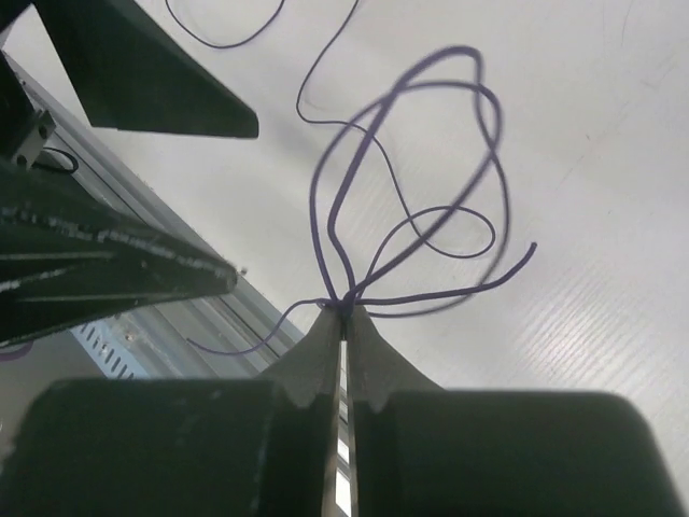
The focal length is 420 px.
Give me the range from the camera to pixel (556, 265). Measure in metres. 0.272 metres
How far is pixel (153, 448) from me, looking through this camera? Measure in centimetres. 2.9 centimetres
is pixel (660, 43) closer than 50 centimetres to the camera yes
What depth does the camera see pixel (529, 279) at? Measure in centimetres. 27.6 centimetres
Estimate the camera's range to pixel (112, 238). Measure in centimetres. 11.6 centimetres
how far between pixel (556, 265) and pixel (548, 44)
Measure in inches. 5.9 inches
